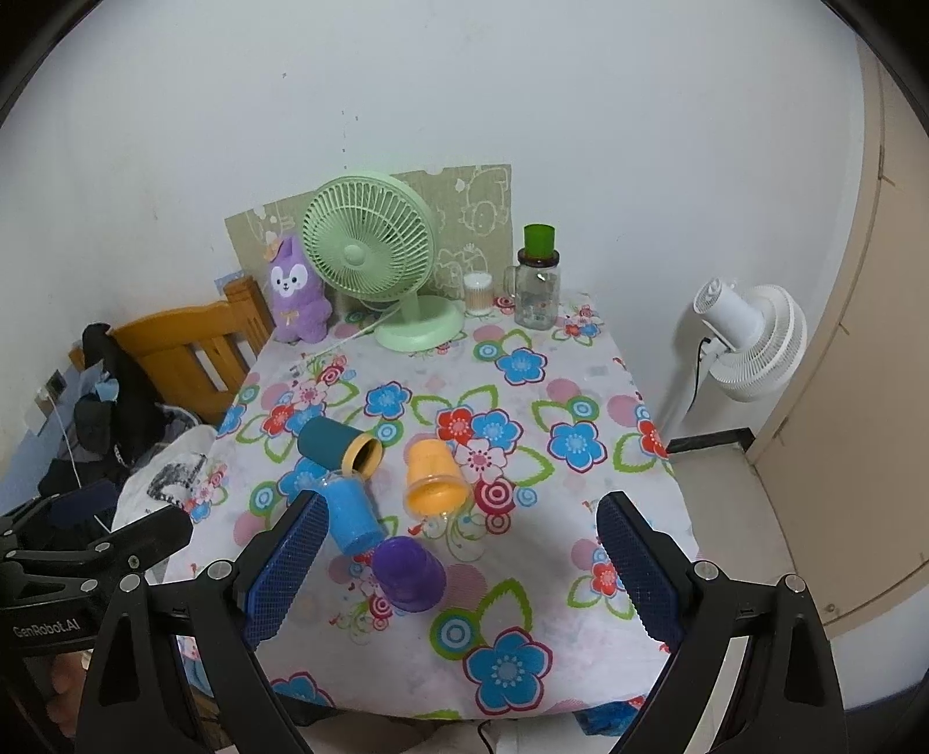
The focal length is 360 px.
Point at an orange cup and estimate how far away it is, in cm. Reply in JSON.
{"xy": [436, 488], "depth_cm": 38.5}
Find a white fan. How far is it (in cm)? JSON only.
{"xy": [756, 349], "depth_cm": 55.7}
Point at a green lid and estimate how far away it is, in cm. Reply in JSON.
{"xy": [540, 236], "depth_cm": 52.3}
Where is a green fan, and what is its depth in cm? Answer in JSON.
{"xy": [369, 228], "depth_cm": 41.9}
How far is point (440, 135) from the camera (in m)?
0.506
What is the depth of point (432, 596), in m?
0.304
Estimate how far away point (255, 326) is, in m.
0.708
